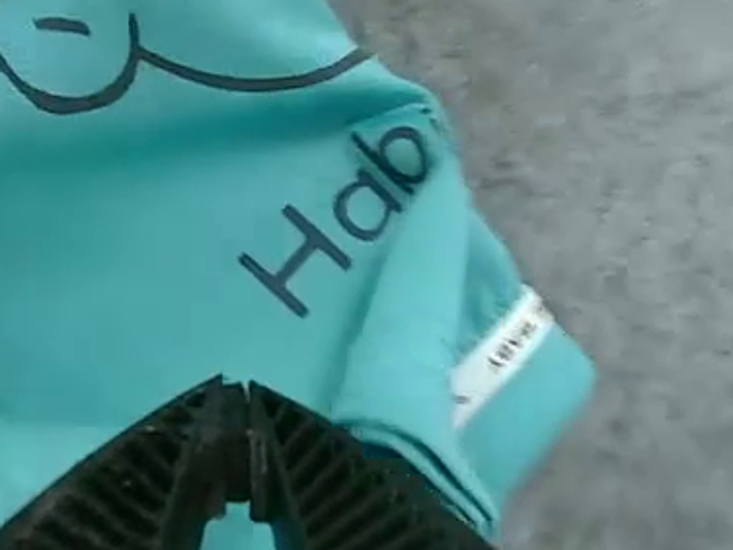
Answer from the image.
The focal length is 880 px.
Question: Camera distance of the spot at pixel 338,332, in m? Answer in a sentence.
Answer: From the lens, the spot at pixel 338,332 is about 0.181 m away.

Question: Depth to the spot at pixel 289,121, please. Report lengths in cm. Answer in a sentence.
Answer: The z-distance from the camera to the spot at pixel 289,121 is 18.3 cm.

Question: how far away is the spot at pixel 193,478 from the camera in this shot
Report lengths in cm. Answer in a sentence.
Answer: Looking through the camera, the spot at pixel 193,478 is about 11.2 cm away.

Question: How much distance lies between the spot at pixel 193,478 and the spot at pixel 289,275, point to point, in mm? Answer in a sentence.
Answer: Measured in 3D, the distance from the spot at pixel 193,478 to the spot at pixel 289,275 is 74 mm.

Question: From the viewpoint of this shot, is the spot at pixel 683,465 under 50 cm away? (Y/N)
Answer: Y

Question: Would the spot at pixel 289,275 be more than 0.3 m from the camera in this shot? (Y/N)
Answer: N

